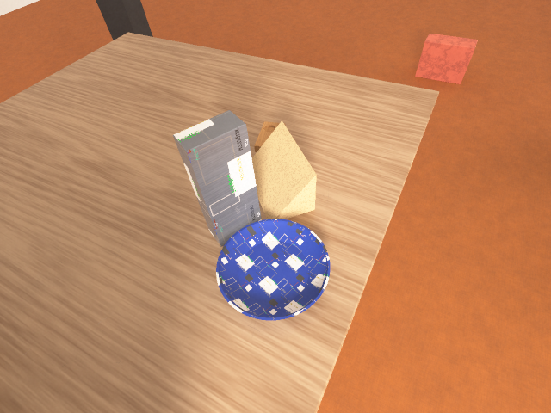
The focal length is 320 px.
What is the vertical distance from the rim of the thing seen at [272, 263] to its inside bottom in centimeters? 2
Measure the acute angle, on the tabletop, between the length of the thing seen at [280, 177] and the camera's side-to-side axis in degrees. 70
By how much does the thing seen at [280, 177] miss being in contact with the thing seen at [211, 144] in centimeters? 1
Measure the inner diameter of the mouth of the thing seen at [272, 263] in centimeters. 15
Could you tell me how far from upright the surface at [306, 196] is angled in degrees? 0
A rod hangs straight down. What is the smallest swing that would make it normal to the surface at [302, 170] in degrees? 46
